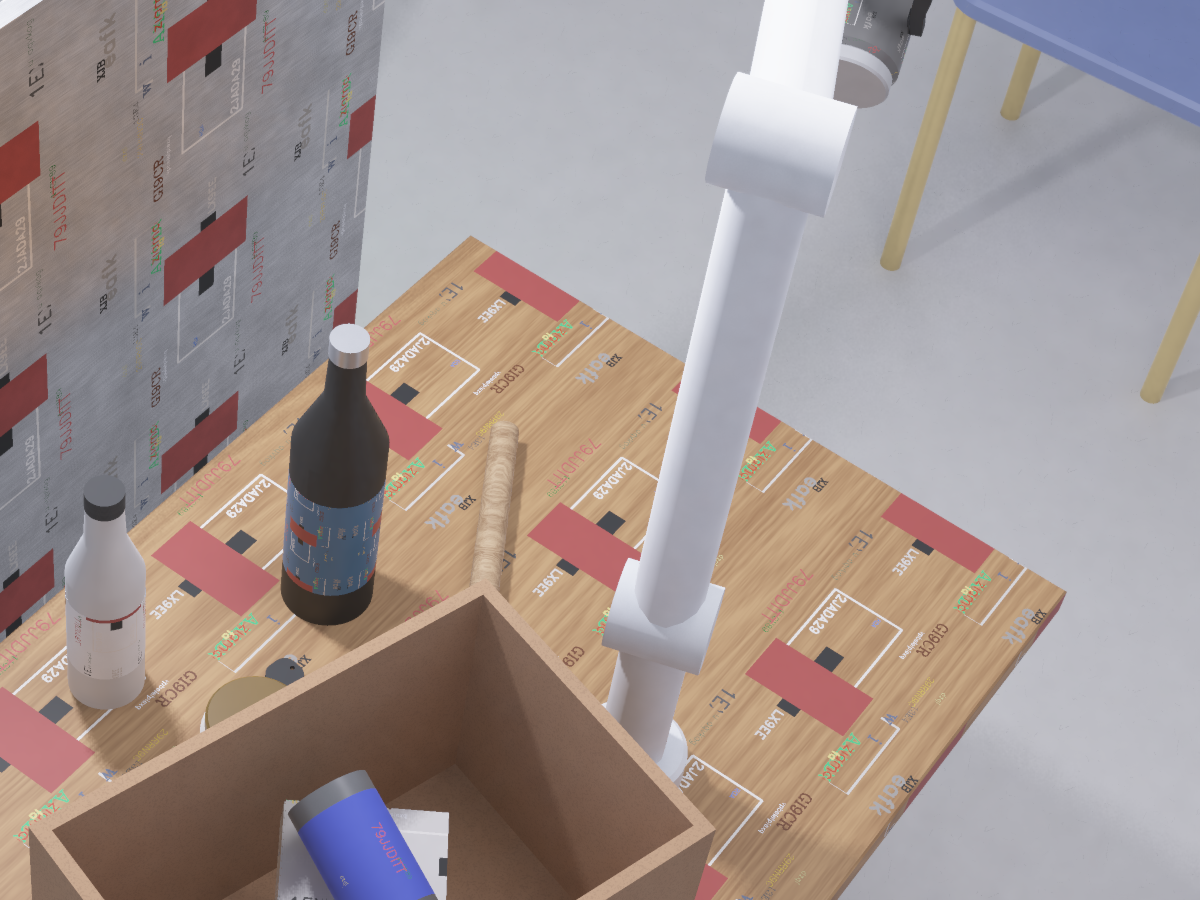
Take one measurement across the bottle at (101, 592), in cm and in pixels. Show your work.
Actual size ≈ 5.9 cm
Opposite edges: (65, 592), (145, 592)
Size in the image = 145 - 65 = 80 px
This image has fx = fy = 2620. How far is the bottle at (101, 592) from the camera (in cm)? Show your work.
Distance = focal length * actual size / size in the image = 2620 * 5.9 / 80 = 193.2 cm
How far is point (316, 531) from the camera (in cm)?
204.5
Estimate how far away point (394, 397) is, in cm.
230.6
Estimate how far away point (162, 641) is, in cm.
210.0
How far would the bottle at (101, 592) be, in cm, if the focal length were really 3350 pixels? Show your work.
Distance = focal length * actual size / size in the image = 3350 * 5.9 / 80 = 247.1 cm
